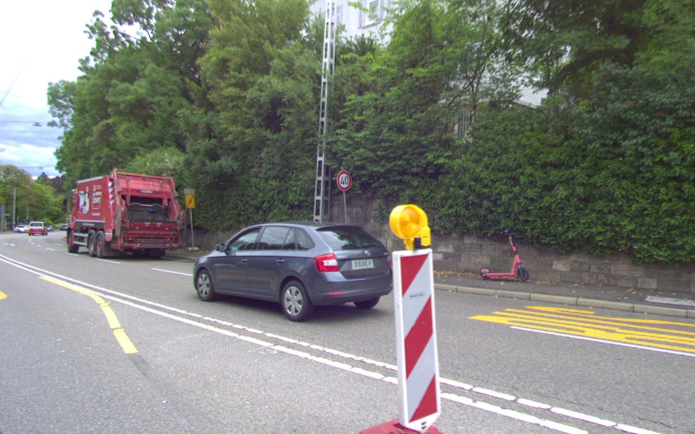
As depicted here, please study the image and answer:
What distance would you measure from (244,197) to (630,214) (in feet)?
46.0

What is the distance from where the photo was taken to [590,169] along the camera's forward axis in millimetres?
9394

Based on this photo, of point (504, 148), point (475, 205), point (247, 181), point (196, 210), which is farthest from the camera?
point (196, 210)

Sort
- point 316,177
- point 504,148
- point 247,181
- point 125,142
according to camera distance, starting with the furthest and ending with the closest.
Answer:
point 125,142 > point 247,181 > point 316,177 > point 504,148

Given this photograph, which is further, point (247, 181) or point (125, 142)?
point (125, 142)

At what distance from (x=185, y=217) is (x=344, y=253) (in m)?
14.3

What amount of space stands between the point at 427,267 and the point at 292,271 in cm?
193

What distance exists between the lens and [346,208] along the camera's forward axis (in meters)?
15.3

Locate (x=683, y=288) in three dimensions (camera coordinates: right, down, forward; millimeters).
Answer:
(6495, 1348, 8781)

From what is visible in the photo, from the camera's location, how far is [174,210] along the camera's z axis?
19.8m

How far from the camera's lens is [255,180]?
725 inches

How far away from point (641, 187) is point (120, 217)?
17116 millimetres

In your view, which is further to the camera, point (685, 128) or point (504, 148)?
point (504, 148)

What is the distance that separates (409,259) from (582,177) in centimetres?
538

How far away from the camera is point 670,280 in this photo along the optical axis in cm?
891

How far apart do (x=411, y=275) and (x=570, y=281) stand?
587 cm

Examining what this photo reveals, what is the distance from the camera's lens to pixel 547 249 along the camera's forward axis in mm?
10587

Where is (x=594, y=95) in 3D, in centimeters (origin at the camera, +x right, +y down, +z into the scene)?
(502, -240, 920)

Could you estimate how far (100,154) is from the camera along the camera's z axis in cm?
3270

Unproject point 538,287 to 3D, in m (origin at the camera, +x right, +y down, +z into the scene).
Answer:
(4.07, 1.45, 9.75)

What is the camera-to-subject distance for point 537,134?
10169 millimetres

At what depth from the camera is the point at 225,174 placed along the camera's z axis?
1933cm

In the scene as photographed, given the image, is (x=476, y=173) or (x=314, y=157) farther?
(x=314, y=157)
